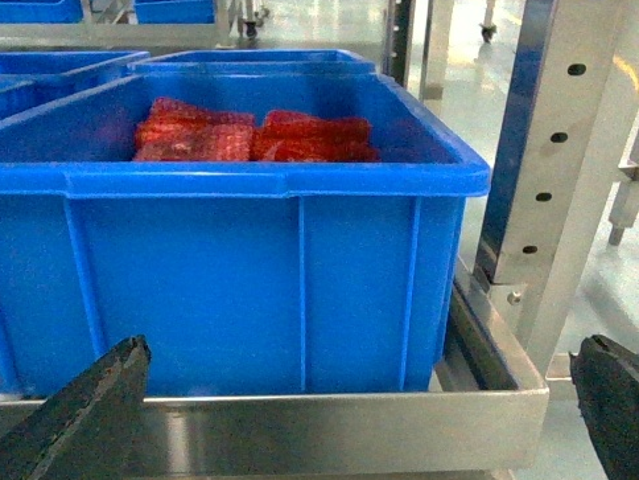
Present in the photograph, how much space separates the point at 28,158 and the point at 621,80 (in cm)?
45.1

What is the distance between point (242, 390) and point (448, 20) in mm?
802

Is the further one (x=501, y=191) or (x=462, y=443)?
(x=501, y=191)

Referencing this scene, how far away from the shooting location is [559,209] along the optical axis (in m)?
0.423

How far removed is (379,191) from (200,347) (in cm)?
15.7

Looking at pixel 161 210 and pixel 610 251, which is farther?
pixel 610 251

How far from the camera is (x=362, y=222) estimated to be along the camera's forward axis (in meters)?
0.305

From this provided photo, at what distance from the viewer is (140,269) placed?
31.6 cm

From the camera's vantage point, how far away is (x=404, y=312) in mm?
335

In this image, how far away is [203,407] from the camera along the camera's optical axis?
1.109 ft

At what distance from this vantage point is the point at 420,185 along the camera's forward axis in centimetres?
28.9

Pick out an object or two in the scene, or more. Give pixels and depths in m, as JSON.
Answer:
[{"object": "red-bag bin", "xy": [196, 249], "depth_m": 0.310}]

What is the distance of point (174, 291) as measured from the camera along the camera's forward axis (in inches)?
12.75

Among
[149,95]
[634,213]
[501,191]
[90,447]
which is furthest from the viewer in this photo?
[634,213]

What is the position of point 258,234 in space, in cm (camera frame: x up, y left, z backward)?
(0.3, 3.6, -30.5)

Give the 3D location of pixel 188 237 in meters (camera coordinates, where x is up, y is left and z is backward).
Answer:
(0.002, 0.076, -0.306)

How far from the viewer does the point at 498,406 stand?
34.7 cm

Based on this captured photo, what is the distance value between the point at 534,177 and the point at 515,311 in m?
0.132
